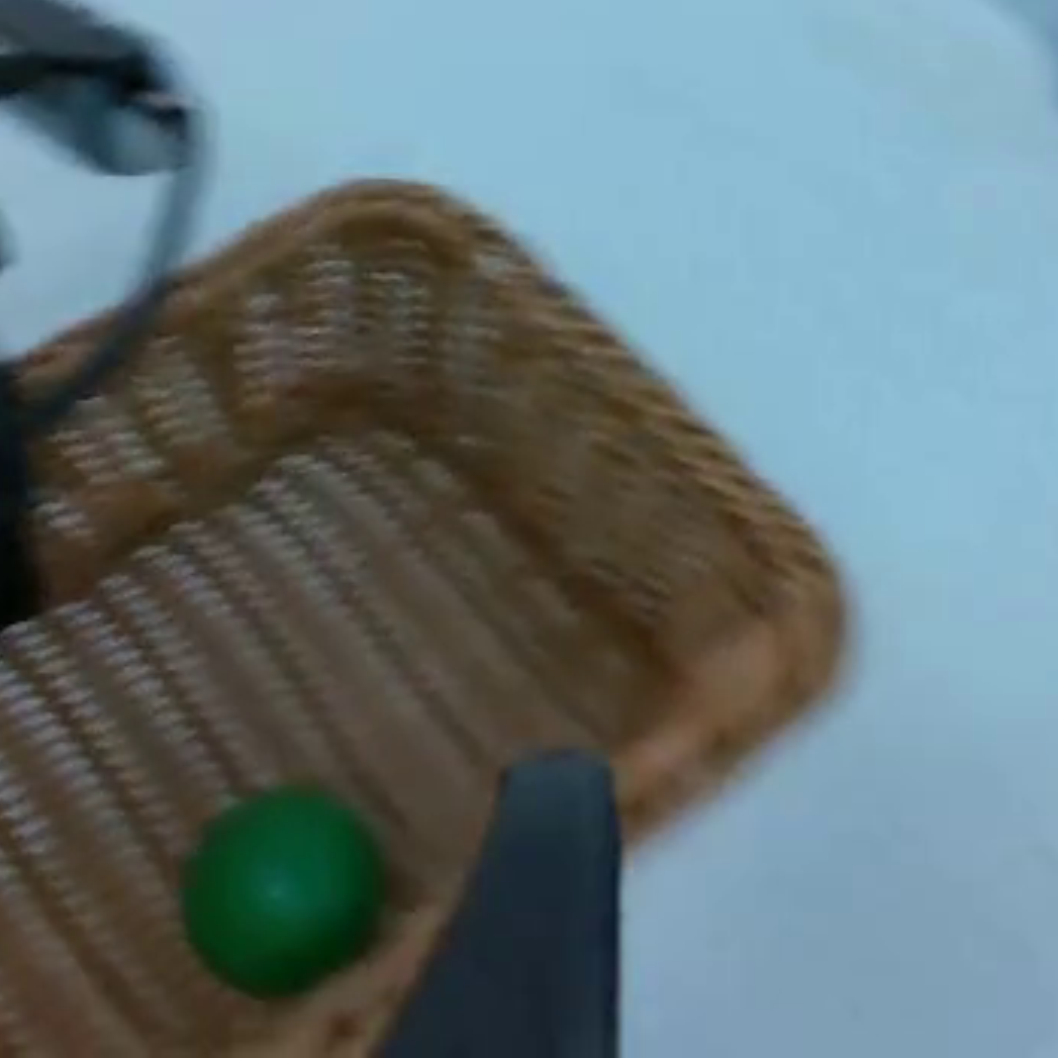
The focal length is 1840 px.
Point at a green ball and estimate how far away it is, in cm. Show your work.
Location: (283, 886)
Endpoints: (194, 950), (371, 833)
Size in pixels = √((371 - 194)² + (950 - 833)²) = 212 px
Real size ≈ 5.4 cm
Depth = focal length · real size / size in pixels = 1840 · 5.4 / 212 = 46.9 cm
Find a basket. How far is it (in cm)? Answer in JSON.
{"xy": [729, 525], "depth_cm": 50.5}
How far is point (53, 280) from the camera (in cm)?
65.9
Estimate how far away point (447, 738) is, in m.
0.557
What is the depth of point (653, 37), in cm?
77.1
